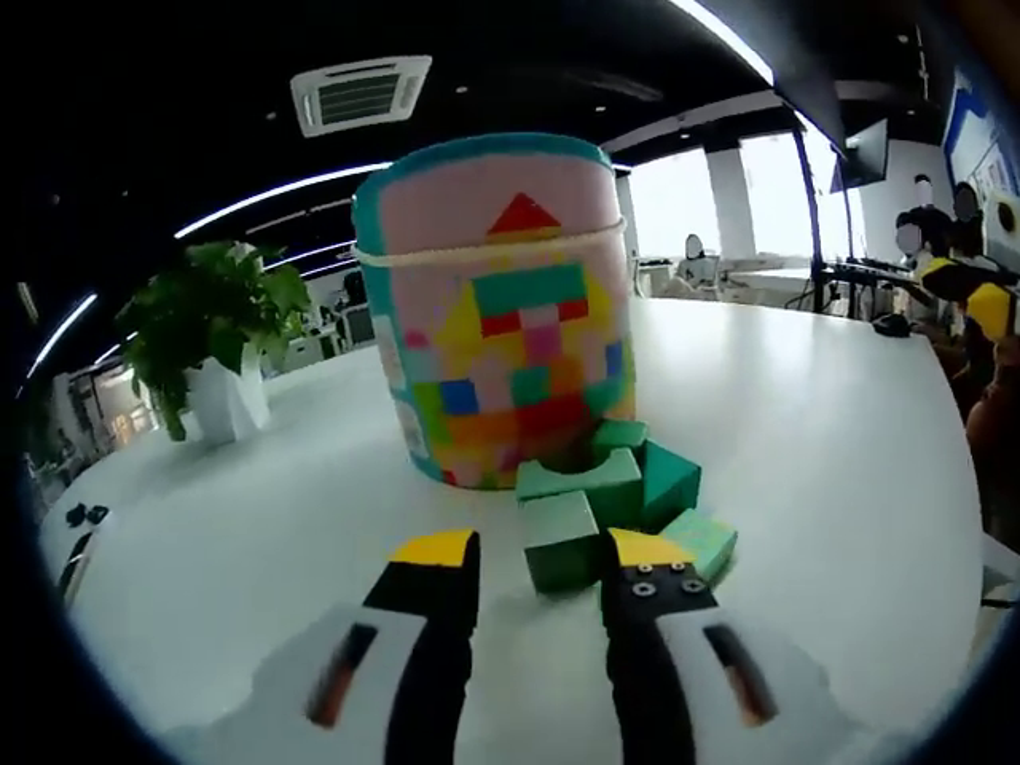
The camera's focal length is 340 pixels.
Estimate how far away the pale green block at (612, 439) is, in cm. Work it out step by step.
Actual size ~ 2.9 cm
Endpoints: (593, 438), (644, 442)
Size in pixels = sqrt((644 - 593)**2 + (442 - 438)**2) = 51 px
Distance = focal length * actual size / size in pixels = 340 * 2.9 / 51 = 19.3 cm
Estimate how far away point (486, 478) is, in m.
0.199
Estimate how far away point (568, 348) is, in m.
0.179
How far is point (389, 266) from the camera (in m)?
0.163
